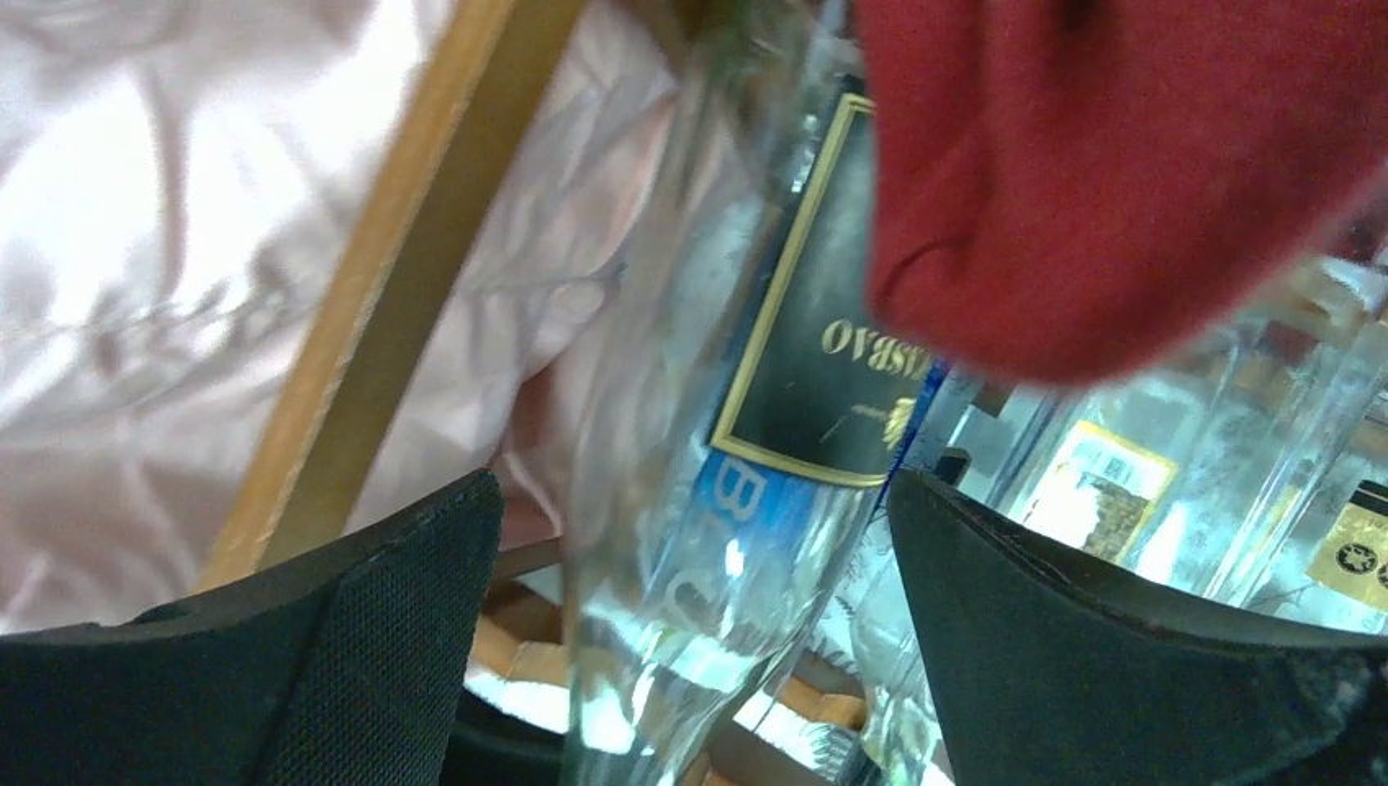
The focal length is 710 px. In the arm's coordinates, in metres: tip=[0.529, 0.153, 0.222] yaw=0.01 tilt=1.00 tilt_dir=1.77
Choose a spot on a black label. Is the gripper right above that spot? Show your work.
Black label: at (825, 380)
Going straight down, the gripper lands at: (712, 486)
Offset right in the picture ≈ 0.025 m
Offset up in the picture ≈ 0.023 m
Picture right, in the arm's axes = (cos(yaw), sin(yaw)) = (cos(0.01), sin(0.01)) = (1.000, 0.010)
Picture up, in the arm's axes = (-sin(yaw), cos(yaw)) = (-0.010, 1.000)
Move = offset right · picture right + offset up · picture up = 0.025 · (1.000, 0.010) + 0.023 · (-0.010, 1.000) = (0.025, 0.023) m
New position = tip + move = (0.529, 0.153) + (0.025, 0.023) = (0.554, 0.176) m
Distance to move = √(0.025² + 0.023²) = 0.034 m
Lined up (within 0.02 m)? 0.034 ≥ 0.02, so no
